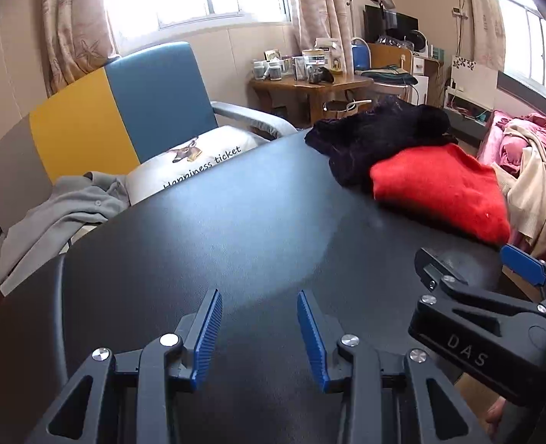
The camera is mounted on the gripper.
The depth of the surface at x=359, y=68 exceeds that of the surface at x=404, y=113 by 106.3 centimeters.
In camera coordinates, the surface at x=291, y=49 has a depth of 127.5 centimeters.
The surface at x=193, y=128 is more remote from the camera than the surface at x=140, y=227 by 53.0 centimeters.
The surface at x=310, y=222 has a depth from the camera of 33.7 centimeters.
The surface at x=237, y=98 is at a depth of 126.6 centimeters.
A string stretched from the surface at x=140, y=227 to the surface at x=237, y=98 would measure 116.2 centimeters.
